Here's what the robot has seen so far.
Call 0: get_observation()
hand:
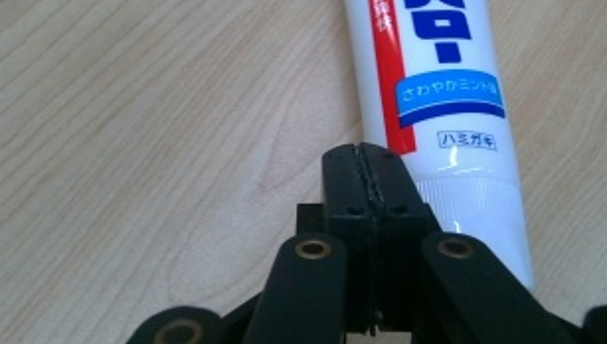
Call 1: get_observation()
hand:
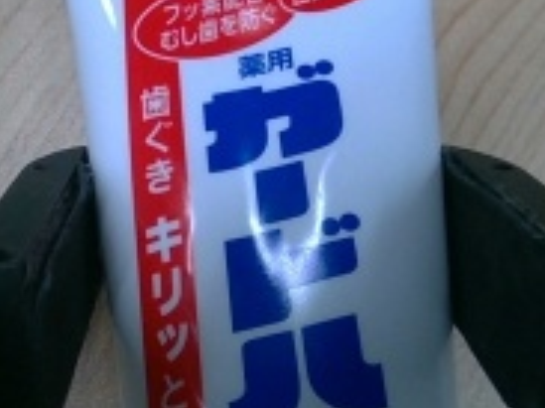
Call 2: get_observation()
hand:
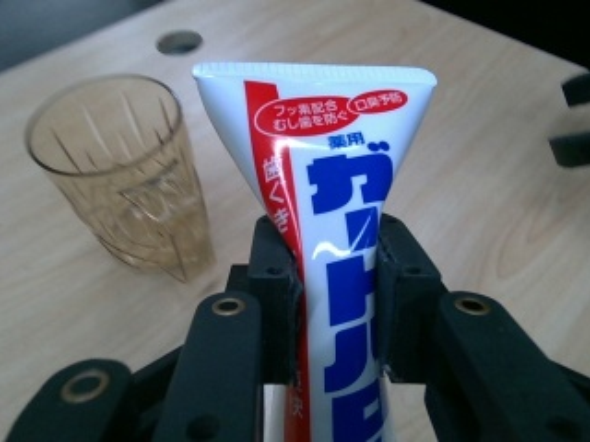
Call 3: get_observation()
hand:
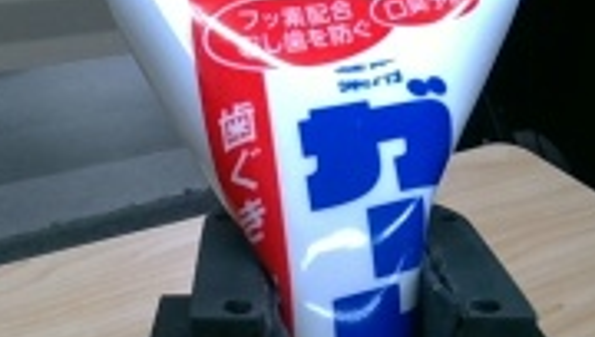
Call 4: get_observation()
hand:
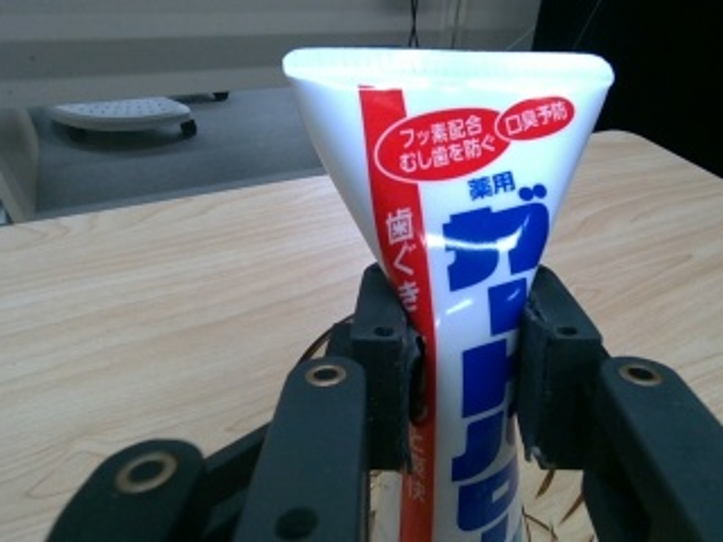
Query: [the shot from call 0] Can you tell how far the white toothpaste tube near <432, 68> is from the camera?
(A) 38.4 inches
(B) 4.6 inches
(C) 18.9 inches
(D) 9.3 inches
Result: (B)
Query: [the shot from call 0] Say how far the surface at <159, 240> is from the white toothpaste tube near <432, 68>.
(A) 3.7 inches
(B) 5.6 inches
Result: (A)
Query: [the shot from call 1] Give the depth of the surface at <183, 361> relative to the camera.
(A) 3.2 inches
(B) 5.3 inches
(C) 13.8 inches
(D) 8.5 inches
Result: (A)
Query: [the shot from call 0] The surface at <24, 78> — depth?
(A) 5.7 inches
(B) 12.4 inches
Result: (A)
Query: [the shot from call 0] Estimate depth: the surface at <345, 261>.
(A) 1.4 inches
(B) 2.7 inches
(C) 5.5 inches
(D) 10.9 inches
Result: (B)
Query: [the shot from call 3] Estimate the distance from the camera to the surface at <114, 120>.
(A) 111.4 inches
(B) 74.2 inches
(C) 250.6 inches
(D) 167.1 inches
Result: (B)
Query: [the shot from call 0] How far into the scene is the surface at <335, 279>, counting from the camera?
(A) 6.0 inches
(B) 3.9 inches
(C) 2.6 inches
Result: (C)
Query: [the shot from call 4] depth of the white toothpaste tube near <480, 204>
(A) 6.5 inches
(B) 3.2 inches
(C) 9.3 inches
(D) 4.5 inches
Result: (B)
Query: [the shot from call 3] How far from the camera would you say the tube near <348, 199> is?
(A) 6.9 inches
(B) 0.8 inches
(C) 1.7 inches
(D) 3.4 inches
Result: (D)
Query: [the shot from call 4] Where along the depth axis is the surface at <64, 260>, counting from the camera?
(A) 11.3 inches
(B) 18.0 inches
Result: (A)
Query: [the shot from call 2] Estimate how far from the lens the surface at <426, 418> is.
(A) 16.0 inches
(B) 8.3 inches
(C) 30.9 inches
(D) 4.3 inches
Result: (B)
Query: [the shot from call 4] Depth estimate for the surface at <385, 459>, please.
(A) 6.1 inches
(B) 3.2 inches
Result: (B)
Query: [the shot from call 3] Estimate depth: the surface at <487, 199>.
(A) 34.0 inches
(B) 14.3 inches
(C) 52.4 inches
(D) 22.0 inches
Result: (D)
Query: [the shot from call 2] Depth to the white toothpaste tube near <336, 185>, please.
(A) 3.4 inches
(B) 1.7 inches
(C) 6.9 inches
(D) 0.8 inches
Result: (A)
